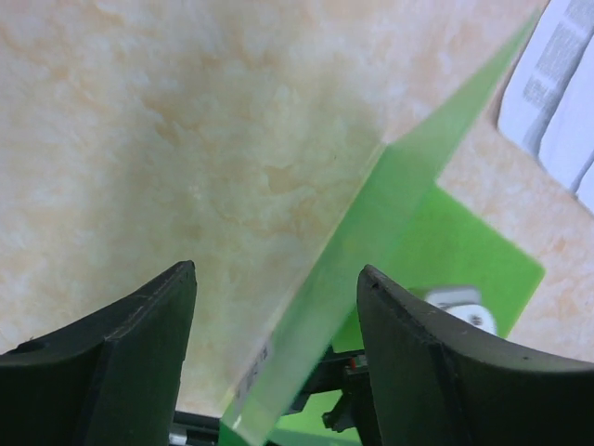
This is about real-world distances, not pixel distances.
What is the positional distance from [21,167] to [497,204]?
0.477 m

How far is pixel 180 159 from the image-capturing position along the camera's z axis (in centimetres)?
35.7

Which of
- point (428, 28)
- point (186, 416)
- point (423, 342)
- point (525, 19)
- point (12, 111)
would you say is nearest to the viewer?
point (423, 342)

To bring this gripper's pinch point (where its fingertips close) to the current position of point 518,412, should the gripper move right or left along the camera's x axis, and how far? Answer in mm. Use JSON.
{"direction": "right", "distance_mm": 38}

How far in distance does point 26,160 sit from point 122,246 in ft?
0.348

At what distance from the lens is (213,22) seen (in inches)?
13.95

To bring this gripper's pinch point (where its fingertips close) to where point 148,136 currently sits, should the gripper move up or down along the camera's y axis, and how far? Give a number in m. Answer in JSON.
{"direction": "up", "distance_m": 0.096}

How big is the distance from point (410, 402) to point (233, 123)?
0.319m

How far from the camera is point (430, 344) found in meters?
0.080

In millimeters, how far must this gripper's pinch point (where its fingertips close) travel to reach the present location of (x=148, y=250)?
243

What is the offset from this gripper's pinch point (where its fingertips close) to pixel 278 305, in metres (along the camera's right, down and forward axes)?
(-0.010, 0.062, 0.249)

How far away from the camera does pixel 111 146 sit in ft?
1.113

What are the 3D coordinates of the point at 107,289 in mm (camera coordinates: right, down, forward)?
(-171, 60, 350)

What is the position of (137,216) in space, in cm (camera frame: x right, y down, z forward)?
(-14.3, -0.6, 35.2)

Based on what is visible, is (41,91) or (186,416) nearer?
(41,91)

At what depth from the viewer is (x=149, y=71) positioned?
0.343 metres

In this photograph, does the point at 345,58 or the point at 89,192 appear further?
the point at 345,58

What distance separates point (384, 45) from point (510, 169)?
0.654ft

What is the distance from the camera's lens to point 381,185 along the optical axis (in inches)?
14.76

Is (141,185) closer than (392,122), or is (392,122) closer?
(141,185)

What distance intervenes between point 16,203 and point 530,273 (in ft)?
1.773

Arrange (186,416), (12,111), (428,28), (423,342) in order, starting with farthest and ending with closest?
(428,28)
(186,416)
(12,111)
(423,342)

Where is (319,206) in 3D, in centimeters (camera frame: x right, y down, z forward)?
(2.2, -1.6, 40.1)

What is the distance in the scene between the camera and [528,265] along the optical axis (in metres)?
0.482

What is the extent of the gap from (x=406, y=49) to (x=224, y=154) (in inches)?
8.46

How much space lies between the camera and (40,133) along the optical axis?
32.2cm

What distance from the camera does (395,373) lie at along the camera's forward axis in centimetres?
10.2
